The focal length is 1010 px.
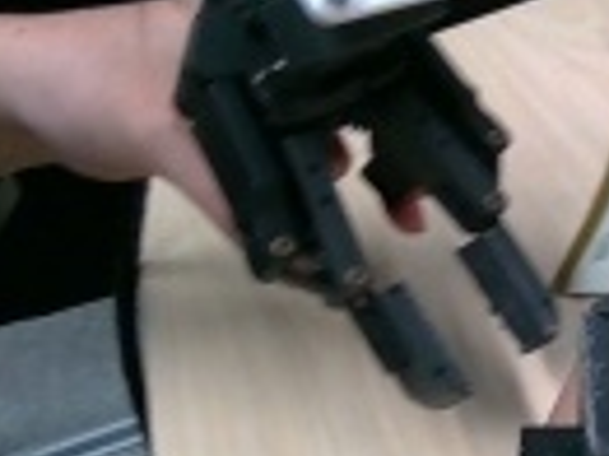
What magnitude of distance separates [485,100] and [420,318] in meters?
0.236

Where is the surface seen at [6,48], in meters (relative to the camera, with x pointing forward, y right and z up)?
(0.378, -0.095, 0.059)

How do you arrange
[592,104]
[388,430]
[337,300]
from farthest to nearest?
[592,104]
[388,430]
[337,300]

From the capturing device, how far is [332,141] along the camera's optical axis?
1.038ft

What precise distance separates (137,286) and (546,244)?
0.590ft

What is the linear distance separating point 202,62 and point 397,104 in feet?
0.191

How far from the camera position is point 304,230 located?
29.4 centimetres

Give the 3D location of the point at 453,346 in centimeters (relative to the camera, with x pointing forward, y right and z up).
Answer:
(36.2, 5.3, -4.3)

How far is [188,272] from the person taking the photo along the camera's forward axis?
459 mm

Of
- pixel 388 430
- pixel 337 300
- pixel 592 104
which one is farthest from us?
pixel 592 104

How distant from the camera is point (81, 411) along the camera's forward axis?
1.481 metres

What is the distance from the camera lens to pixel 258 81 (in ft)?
0.982

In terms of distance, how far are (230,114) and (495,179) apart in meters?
0.082

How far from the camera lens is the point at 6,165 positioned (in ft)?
1.362

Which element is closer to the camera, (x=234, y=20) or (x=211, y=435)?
(x=234, y=20)

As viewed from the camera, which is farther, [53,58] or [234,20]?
[53,58]

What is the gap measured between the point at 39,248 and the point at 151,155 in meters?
1.023

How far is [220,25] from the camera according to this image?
30.1cm

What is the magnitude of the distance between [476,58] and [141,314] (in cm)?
22.2

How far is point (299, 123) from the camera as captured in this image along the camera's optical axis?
30.3cm

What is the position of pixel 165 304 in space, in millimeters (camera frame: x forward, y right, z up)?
(445, -55, -32)

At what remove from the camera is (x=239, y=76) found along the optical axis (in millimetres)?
302

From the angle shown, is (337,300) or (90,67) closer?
(337,300)
